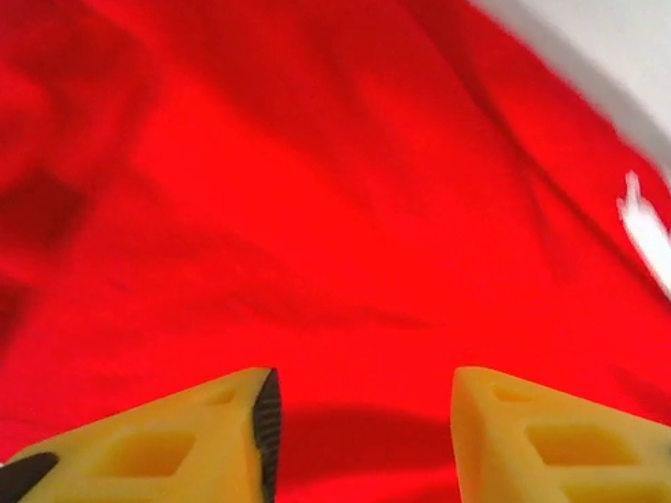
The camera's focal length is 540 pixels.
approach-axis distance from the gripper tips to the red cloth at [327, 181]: 7.9 cm
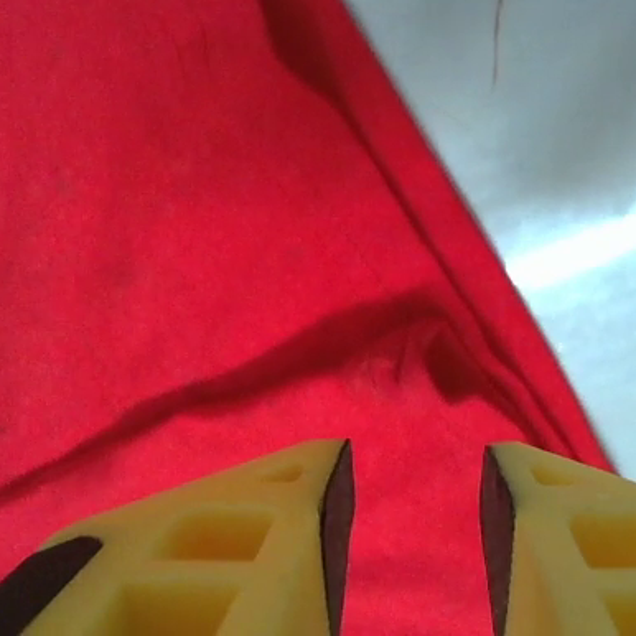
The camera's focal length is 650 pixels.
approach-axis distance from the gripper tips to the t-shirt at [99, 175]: 5.4 cm
